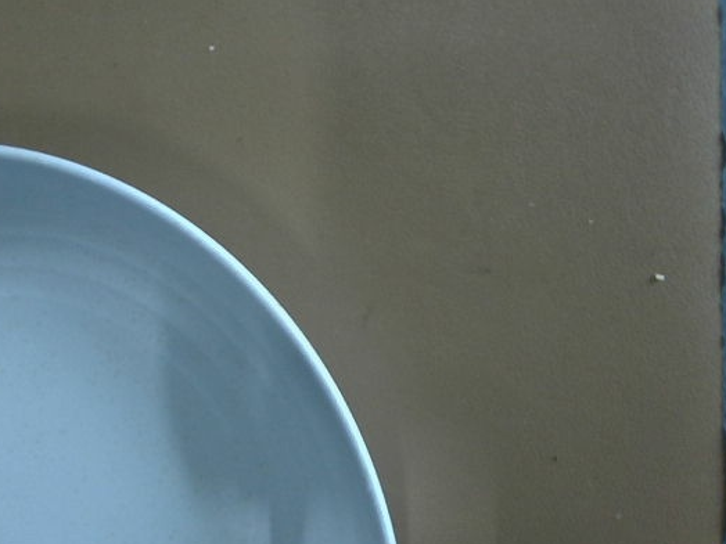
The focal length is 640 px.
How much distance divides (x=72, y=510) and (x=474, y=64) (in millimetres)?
161

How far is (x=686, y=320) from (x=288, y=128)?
0.111 metres

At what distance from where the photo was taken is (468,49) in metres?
0.163

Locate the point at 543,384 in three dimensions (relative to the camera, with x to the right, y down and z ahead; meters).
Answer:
(0.046, 0.028, 0.165)

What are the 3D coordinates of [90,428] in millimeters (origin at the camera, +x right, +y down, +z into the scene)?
(-74, 43, 173)

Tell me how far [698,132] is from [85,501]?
7.31 inches

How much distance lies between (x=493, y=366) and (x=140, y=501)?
10.1 cm

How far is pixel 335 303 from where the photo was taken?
17.0 cm

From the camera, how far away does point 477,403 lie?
0.167 m

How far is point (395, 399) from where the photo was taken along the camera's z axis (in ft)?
0.556

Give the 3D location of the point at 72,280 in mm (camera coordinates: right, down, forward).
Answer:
(-78, 2, 170)

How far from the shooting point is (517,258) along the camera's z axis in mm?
164

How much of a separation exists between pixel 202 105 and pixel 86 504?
0.114 meters

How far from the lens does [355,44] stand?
0.546 feet

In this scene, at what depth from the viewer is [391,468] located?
170 millimetres

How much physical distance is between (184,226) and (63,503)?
88mm

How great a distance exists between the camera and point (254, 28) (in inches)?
6.66

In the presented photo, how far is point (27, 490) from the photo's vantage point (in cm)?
17.6
